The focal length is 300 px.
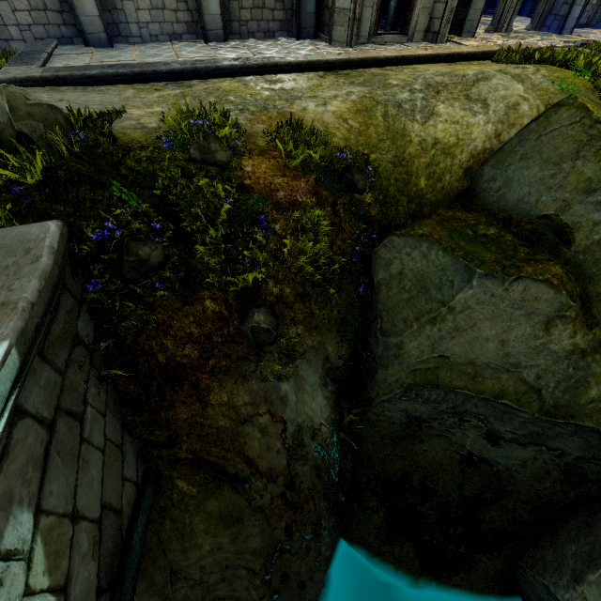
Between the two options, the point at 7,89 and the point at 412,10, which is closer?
the point at 7,89

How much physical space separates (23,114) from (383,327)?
629 centimetres

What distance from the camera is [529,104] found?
6711mm

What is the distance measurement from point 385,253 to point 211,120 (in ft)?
14.1

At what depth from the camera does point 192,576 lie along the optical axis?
18.1 feet

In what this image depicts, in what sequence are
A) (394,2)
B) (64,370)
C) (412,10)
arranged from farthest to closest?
(394,2), (412,10), (64,370)

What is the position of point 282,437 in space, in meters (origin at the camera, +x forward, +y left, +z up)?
(5.66, 0.34, -2.57)

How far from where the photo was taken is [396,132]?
691cm

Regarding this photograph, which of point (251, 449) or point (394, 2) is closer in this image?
point (251, 449)

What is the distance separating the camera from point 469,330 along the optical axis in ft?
17.2

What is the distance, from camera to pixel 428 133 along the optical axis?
6926mm

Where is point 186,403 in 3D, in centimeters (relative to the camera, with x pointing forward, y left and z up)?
(481, 183, -165)

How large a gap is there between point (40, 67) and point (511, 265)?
1106 cm

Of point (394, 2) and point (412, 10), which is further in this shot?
point (394, 2)

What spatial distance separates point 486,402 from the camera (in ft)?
19.0

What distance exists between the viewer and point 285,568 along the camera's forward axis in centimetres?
643

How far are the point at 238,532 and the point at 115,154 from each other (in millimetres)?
6917

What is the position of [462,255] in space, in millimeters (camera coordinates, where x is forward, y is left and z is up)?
(5078, -2737, 754)

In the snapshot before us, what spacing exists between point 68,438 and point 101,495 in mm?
807

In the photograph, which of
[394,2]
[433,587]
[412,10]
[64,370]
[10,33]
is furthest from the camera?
[394,2]

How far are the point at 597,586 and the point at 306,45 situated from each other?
48.4 feet

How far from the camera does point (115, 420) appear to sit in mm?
3816

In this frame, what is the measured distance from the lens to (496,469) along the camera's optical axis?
6691mm
